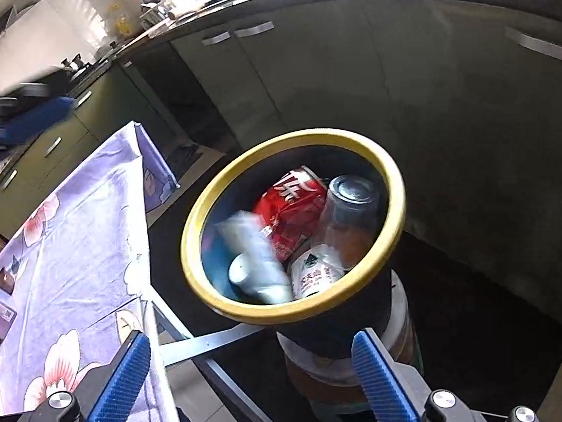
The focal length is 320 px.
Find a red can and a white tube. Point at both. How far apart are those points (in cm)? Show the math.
Red can: at (294, 204), depth ≈ 34.6 cm
White tube: at (255, 255), depth ≈ 35.2 cm
Gap across the image ≈ 7.1 cm
Depth gap = 35.2 - 34.6 = 0.6 cm
Distance = √(gap across the image² + depth gap²) = √(7.1² + 0.6²) = 7.1 cm
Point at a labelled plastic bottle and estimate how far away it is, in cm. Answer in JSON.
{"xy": [315, 272], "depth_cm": 34.4}
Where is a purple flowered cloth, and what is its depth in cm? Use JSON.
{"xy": [79, 277], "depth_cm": 33.3}
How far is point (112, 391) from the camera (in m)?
0.080
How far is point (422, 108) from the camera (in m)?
0.457
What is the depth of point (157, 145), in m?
1.926
